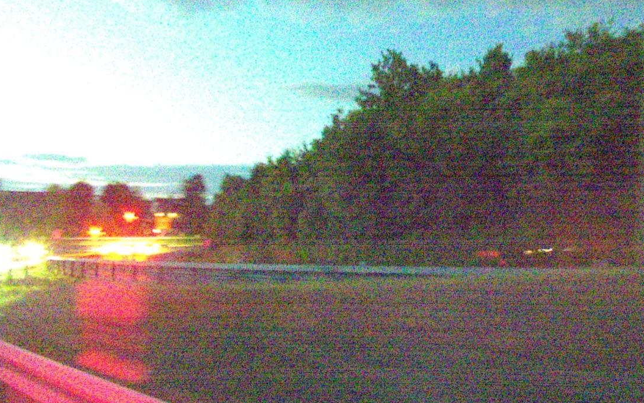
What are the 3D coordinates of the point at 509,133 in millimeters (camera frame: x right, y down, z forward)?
(10972, -3799, 34046)

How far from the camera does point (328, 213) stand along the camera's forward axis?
41963 mm

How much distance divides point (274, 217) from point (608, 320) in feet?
165

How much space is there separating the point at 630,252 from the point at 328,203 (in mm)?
19157

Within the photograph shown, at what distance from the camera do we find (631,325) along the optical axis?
14.1ft

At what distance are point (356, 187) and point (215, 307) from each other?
27110 mm

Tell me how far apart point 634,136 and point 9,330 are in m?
29.0

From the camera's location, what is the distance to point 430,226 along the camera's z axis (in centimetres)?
3261

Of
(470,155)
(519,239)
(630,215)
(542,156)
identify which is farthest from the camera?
(470,155)

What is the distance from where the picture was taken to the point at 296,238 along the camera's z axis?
47.0 metres

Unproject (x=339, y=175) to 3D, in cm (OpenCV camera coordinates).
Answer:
(103, -145, 3385)

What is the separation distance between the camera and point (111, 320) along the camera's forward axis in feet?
29.5

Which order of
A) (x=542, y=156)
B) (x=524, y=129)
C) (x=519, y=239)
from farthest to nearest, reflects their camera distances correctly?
(x=524, y=129) → (x=542, y=156) → (x=519, y=239)

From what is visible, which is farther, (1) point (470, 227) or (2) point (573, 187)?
(1) point (470, 227)

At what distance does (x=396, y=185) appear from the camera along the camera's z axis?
31529 mm

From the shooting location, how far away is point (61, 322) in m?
9.53

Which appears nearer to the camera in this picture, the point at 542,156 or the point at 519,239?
the point at 519,239

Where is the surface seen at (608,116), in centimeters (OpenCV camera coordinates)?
(1480, -424, 3009)

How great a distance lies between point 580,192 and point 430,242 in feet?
25.0

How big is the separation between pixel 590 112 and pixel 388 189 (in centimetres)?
1136

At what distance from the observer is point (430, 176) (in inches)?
1199

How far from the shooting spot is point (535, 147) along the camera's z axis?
28947mm

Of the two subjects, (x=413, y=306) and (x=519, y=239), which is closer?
(x=413, y=306)
